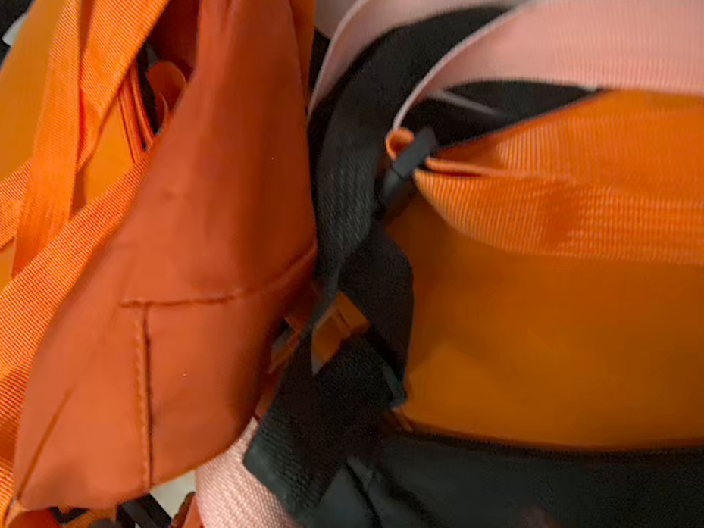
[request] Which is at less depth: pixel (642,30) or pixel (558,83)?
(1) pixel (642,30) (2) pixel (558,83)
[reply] 1
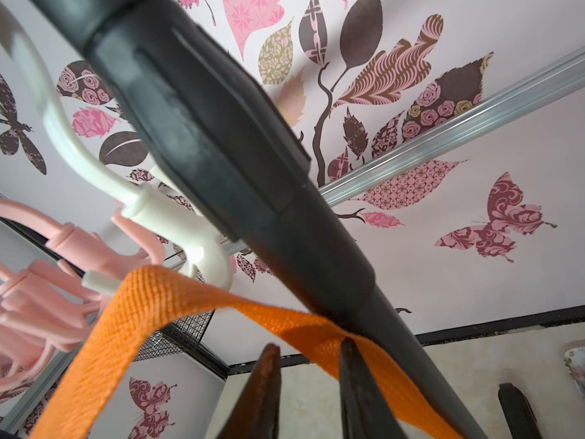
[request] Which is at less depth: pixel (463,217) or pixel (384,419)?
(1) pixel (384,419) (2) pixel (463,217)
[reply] 1
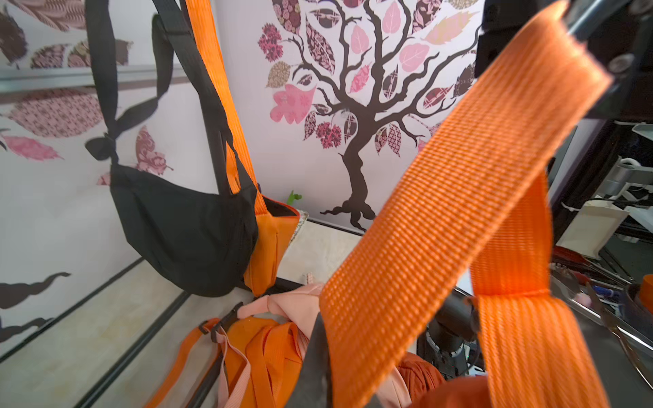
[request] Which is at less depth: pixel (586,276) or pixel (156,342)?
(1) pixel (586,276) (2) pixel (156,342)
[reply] 2
